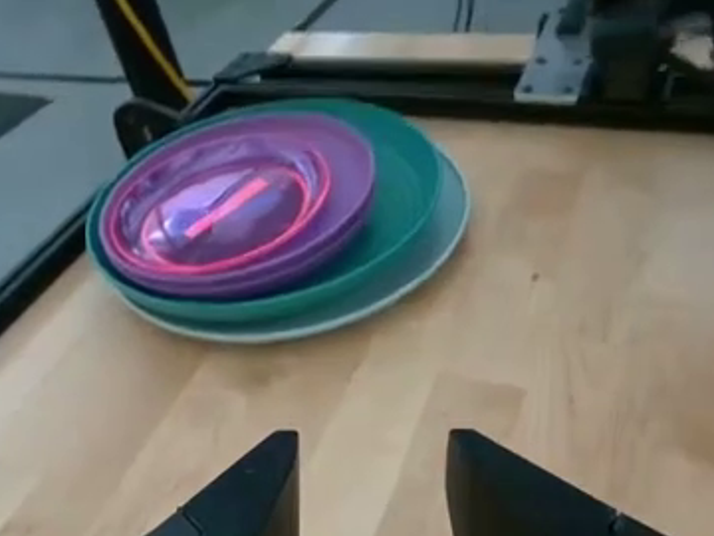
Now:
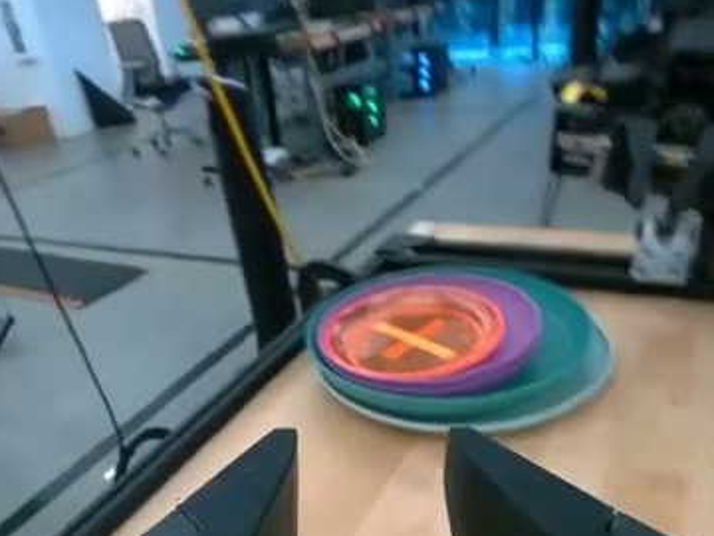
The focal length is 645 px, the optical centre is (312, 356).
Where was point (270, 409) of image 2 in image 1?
[52, 318]
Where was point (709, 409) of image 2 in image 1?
[574, 286]
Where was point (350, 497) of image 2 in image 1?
[118, 439]
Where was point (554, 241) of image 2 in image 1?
[439, 50]
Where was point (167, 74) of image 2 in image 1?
out of view
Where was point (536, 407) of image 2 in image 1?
[361, 299]
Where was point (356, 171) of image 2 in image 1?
out of view
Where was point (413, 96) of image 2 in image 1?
out of view
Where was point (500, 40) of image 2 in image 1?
out of view
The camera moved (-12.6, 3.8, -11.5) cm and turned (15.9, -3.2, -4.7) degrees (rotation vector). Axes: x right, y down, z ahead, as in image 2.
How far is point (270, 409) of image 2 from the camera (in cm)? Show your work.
Same point in image 1: (52, 318)
Lens distortion: small
With the camera's turn undone = (52, 318) rotated by (-15.9, 3.2, 4.7) degrees = (86, 478)
Parallax in x = 86 - 270 = -184 px
Pixels from centre = 86 - 312 = -226 px
Depth = (focal length * move right - pixels from centre * move ahead) / parallax = (645 * (-12.6) - (-226) * (-11.5)) / (-184) = (-8127 - 2599) / (-184) = -10726 / (-184) = 58.3 cm
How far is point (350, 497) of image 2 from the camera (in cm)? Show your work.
Same point in image 1: (118, 439)
Lens distortion: small
With the camera's turn undone = (118, 439) rotated by (-15.9, 3.2, 4.7) degrees = (130, 613)
Parallax in x = 130 - 350 = -220 px
Pixels from centre = 130 - 312 = -182 px
Depth = (focal length * move right - pixels from centre * move ahead) / parallax = (645 * (-12.6) - (-182) * (-11.5)) / (-220) = (-8127 - 2093) / (-220) = -10220 / (-220) = 46.5 cm
